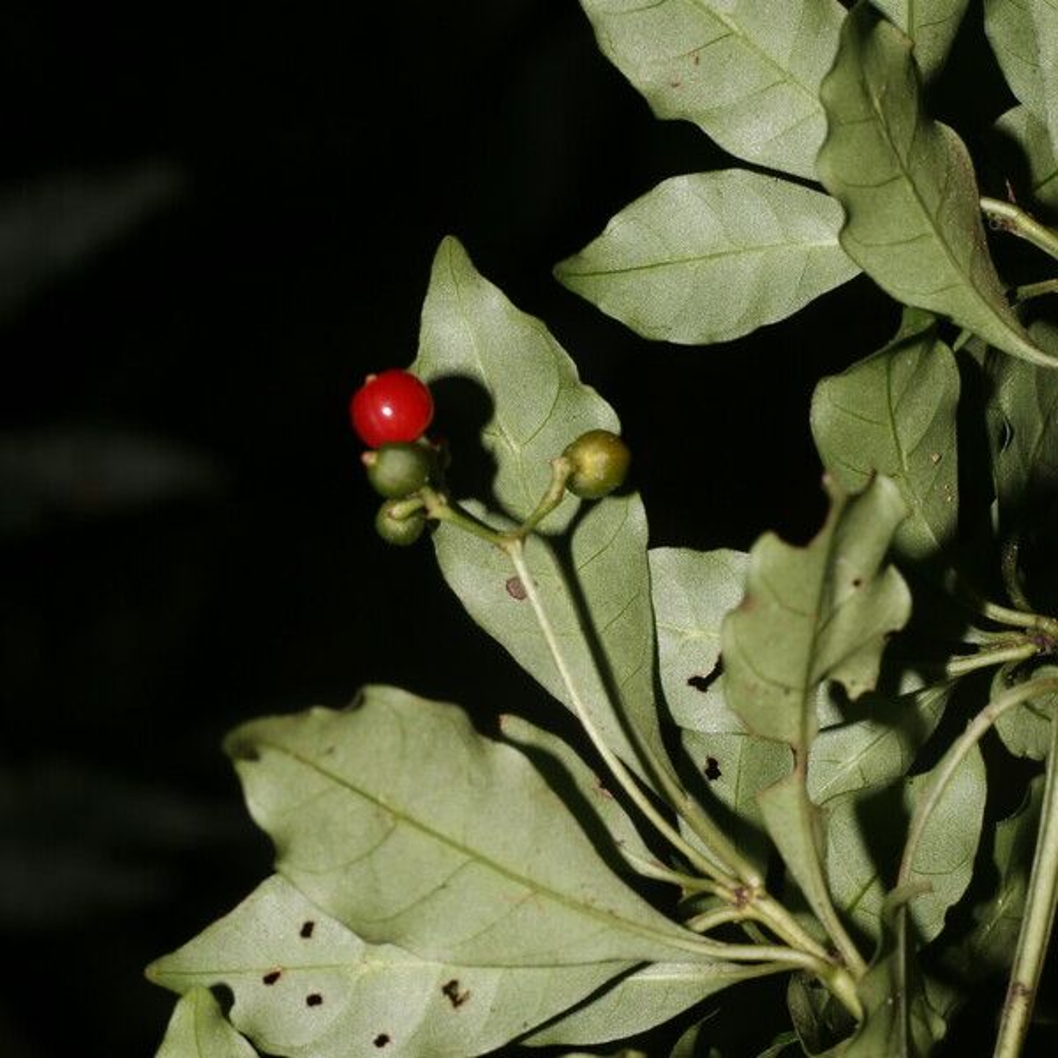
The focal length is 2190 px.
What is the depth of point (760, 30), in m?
0.189
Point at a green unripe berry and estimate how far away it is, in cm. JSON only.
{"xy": [399, 469], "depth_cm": 18.1}
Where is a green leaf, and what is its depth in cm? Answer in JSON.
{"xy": [519, 482], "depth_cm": 19.5}
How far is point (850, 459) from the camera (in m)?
0.184
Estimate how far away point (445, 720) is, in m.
0.167
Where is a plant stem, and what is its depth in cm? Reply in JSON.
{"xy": [593, 730], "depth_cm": 18.2}
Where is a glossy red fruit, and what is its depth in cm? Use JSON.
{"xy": [390, 408], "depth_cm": 18.7}
